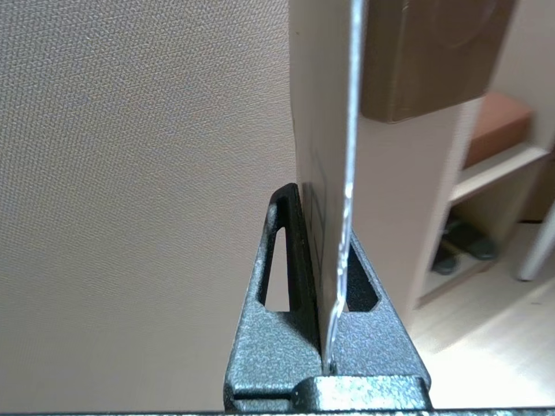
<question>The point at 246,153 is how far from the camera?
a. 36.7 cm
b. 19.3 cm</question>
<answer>b</answer>
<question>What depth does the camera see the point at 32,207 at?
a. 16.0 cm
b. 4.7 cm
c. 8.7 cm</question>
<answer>a</answer>
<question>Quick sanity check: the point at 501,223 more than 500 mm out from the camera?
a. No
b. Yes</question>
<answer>b</answer>
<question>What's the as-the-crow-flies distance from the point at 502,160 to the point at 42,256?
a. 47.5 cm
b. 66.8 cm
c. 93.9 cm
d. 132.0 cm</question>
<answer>c</answer>
